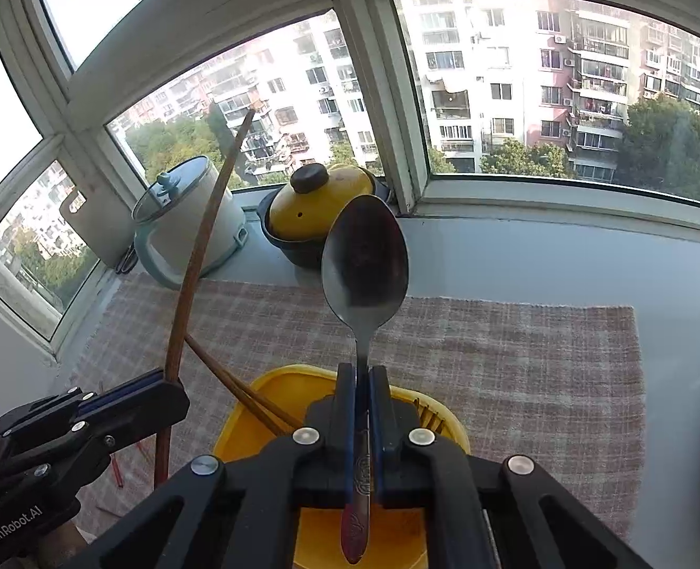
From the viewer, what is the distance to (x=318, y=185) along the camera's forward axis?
393 millimetres

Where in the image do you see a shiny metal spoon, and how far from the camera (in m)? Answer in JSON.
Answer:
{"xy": [365, 264], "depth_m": 0.125}

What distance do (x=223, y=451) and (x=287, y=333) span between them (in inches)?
8.85

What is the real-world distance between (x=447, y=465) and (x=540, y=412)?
0.254 m

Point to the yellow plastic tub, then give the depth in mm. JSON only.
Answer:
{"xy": [248, 417], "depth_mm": 197}

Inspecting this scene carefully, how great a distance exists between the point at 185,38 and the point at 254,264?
37.9 cm

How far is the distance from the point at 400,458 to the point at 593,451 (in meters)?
0.273

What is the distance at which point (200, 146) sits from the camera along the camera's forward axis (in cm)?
56.6

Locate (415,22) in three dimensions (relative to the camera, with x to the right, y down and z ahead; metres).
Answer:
(0.077, -0.318, 0.293)

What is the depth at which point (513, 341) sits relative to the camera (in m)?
0.305

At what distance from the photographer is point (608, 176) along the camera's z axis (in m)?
0.354

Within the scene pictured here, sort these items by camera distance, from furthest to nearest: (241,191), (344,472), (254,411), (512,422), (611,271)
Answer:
1. (241,191)
2. (611,271)
3. (512,422)
4. (254,411)
5. (344,472)

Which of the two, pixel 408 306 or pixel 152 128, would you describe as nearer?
pixel 408 306

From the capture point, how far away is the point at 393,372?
32.6cm

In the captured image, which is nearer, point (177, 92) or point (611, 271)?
point (611, 271)

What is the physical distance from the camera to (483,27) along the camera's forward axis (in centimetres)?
27.0

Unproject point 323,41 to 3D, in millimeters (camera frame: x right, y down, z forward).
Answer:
(-38, -327, 345)

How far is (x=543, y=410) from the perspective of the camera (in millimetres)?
251

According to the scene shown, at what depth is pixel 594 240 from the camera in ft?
1.155
